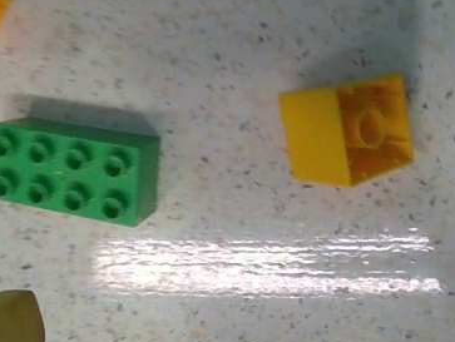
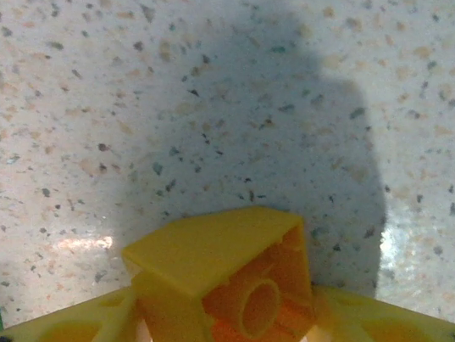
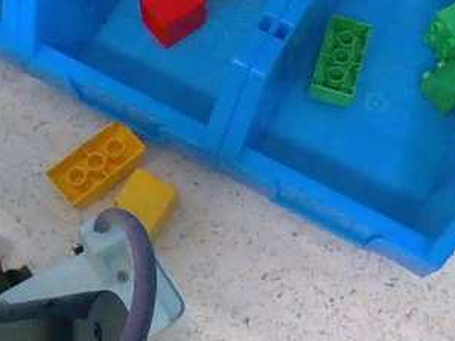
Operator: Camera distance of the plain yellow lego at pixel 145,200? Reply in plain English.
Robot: Roughly 390 mm.
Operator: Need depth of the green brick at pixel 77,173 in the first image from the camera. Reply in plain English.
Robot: The green brick at pixel 77,173 in the first image sits about 192 mm away.
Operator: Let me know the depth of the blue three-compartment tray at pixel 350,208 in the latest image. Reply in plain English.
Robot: Maybe 366 mm.
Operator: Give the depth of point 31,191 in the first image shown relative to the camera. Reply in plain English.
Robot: Close to 198 mm.
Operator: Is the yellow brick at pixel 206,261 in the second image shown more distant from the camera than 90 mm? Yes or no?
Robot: No
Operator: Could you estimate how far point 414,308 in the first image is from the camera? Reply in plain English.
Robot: I'd say 184 mm.
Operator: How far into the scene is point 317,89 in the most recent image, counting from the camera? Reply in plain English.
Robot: Approximately 429 mm.
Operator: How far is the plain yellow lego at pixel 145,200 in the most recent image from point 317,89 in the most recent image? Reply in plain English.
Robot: About 147 mm.
